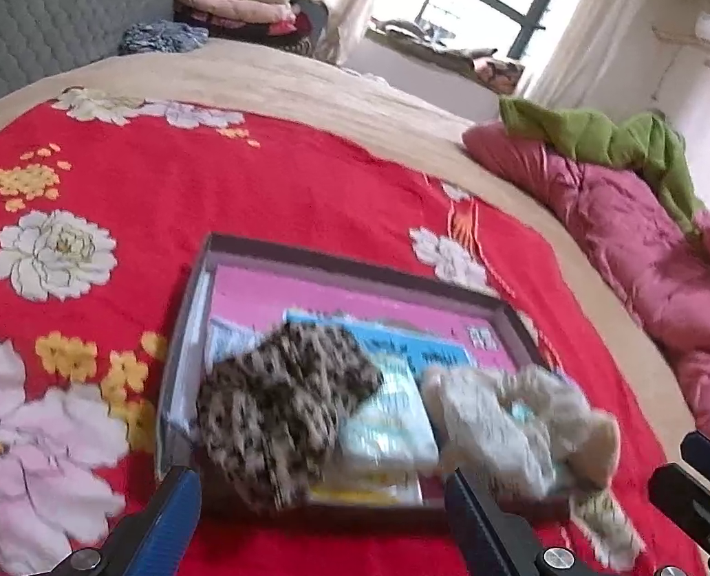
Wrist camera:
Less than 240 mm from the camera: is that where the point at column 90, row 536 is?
Yes
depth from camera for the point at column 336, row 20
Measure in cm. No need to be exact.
~220 cm
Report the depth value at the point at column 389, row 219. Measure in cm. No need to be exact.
~52 cm
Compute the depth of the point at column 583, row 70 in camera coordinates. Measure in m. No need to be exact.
~2.54 m
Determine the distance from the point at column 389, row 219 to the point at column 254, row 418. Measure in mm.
~385 mm
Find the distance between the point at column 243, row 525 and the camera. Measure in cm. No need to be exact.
~18 cm
